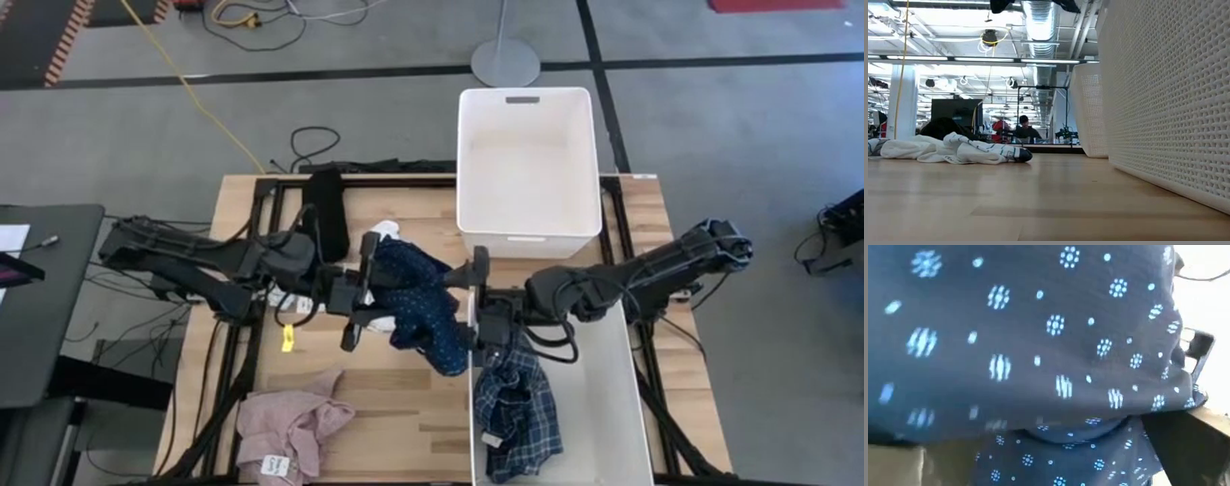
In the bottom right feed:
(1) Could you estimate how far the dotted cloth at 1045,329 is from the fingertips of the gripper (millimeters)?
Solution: Roughly 46mm.
